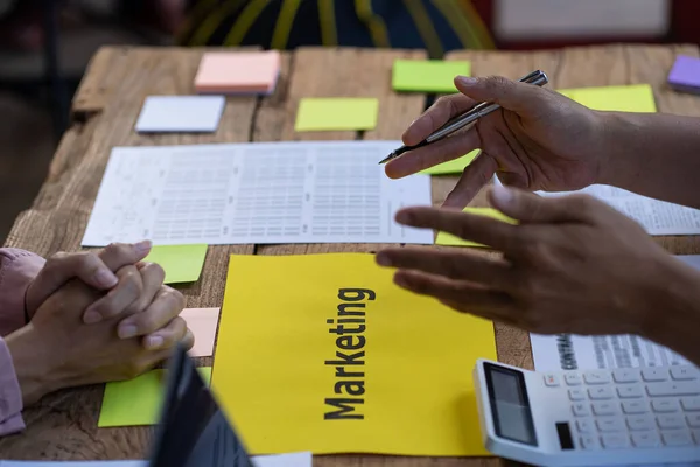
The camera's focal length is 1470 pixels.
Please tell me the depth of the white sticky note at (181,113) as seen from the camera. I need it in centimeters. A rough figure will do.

134 centimeters

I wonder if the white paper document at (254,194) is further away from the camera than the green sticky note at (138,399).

yes

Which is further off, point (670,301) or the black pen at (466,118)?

the black pen at (466,118)

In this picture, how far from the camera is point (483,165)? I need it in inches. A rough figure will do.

46 inches

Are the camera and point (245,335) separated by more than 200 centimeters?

no

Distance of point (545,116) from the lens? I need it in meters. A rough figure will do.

1.12 meters

